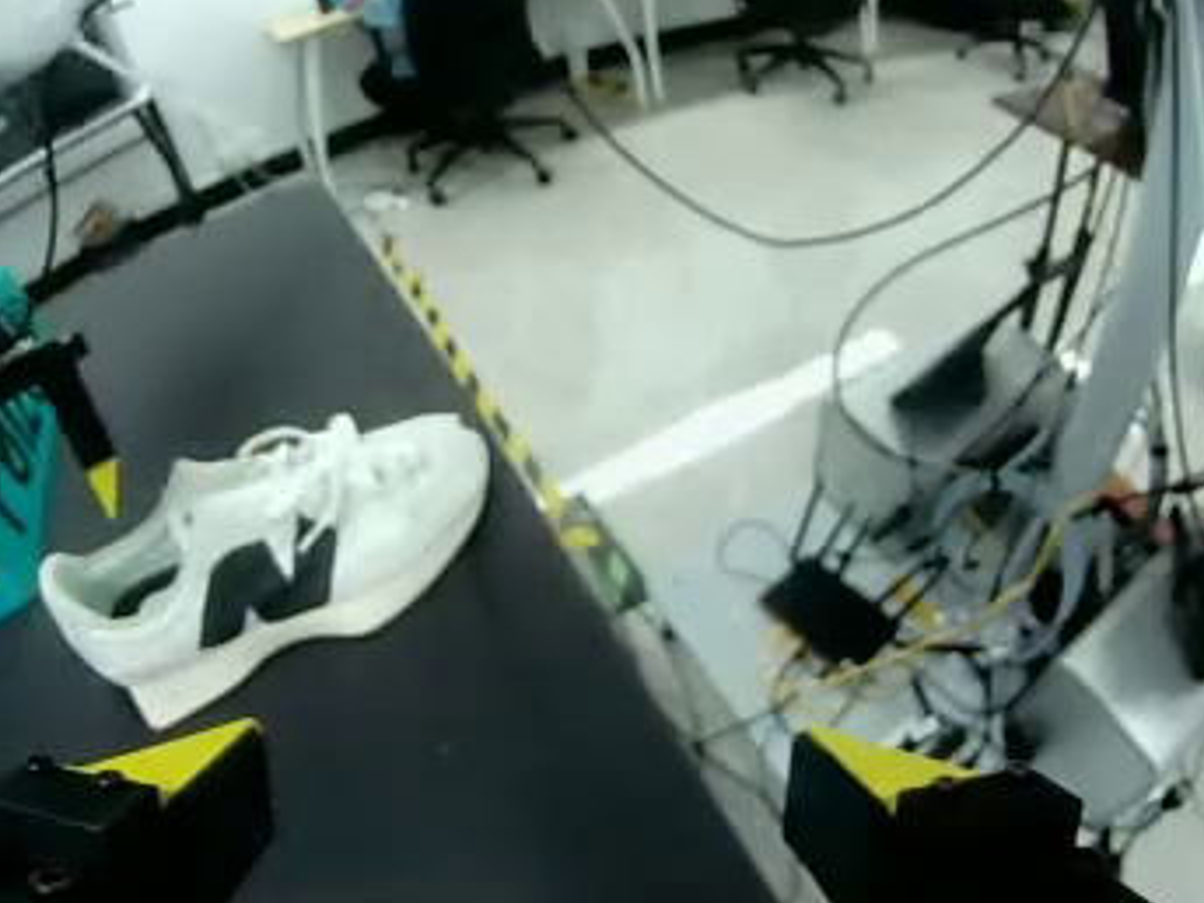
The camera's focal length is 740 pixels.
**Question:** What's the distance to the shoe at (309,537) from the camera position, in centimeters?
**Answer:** ~41.5 centimeters.

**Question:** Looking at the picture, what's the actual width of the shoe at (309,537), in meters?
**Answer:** ~0.115 meters.

